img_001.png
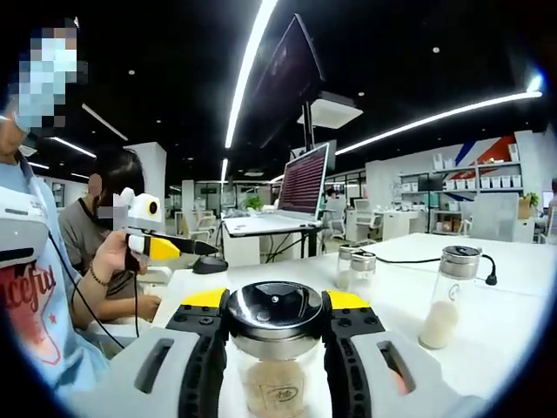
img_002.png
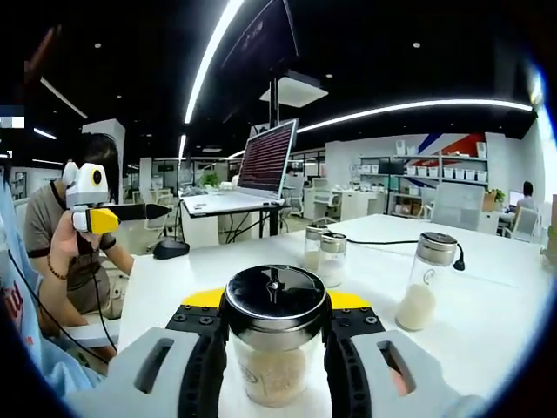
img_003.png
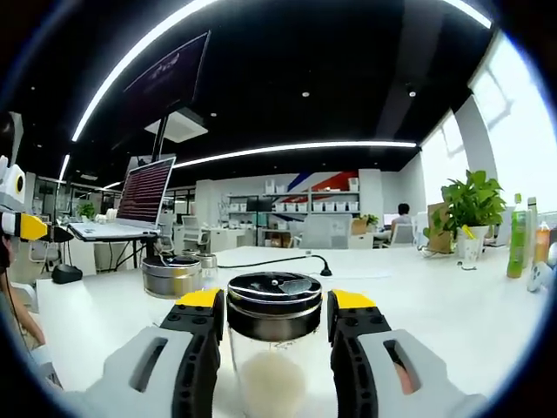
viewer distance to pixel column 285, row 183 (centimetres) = 562.9
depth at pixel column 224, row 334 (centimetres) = 20.3
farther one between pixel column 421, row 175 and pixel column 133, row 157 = pixel column 421, row 175
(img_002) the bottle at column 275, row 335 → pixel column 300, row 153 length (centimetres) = 590.2
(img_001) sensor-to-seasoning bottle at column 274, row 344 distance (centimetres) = 7.0
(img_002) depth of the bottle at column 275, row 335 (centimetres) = 7.1
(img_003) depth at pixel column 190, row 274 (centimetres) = 12.7
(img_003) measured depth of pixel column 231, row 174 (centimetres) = 560.6
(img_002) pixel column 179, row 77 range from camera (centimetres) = 208.2
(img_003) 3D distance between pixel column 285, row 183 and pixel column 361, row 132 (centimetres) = 283.7
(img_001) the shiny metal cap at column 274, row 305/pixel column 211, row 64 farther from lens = pixel column 211, row 64
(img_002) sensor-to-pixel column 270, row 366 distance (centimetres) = 7.5
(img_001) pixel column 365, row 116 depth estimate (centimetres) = 307.6
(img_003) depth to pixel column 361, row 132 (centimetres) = 339.9
